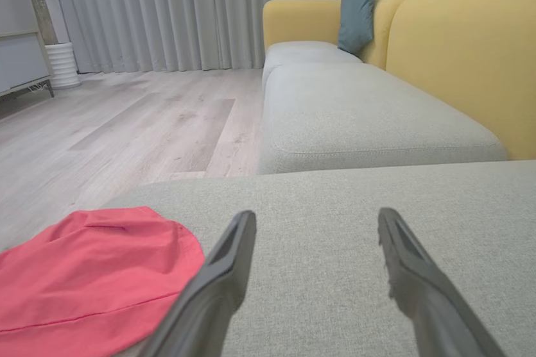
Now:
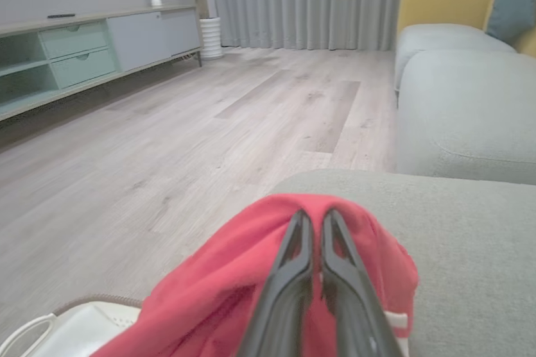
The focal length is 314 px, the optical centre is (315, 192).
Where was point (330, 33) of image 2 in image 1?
[201, 53]
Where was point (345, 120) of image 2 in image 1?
[218, 138]
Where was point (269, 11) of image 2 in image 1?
[130, 33]
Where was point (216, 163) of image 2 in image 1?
[71, 200]
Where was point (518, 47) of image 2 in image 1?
[363, 58]
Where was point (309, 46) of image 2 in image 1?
[180, 68]
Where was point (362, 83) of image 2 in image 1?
[236, 100]
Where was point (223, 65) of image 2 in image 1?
[81, 93]
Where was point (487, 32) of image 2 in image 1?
[339, 46]
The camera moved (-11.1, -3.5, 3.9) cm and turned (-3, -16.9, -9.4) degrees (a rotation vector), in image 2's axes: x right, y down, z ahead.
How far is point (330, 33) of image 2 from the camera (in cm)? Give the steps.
In image 1: (201, 53)
Lens distortion: small
With the camera's turn undone = (201, 53) rotated by (3, 16.9, 9.4) degrees = (321, 31)
Disparity in x = 321 - 330 = -9 px, too small to triangulate
Depth ≈ 353.3 cm
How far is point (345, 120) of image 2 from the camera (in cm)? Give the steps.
In image 1: (218, 138)
Lens distortion: small
With the camera's turn undone = (218, 138) rotated by (3, 16.9, 9.4) degrees = (324, 116)
Disparity in x = 324 - 345 = -21 px
Pixels from centre = 324 - 315 = 9 px
Depth = (focal length × move right - pixels from centre × move ahead) / disparity = (314 × (-11.1) - 9 × 3.9) / (-21) = (-3485.4 - 35.1) / (-21) = -3520.5 / (-21) = 167.6 cm
